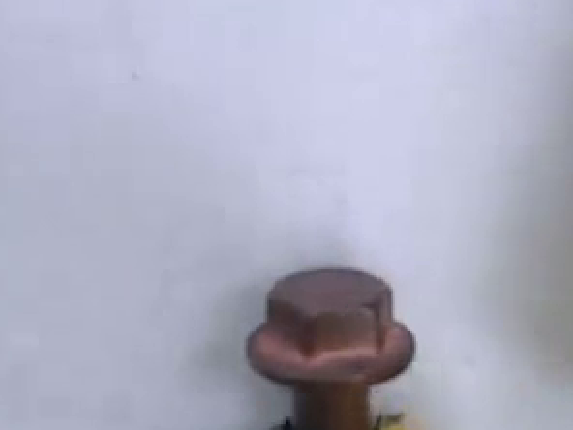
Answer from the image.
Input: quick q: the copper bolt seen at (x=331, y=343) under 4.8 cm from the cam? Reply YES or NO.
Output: NO
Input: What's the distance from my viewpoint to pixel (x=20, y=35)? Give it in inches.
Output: 4.4
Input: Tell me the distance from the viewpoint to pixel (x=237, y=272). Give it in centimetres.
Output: 11.8
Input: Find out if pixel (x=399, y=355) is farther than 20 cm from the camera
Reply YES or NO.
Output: NO
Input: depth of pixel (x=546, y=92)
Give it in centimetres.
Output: 11.1
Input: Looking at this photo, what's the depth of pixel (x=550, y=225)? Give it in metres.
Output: 0.115
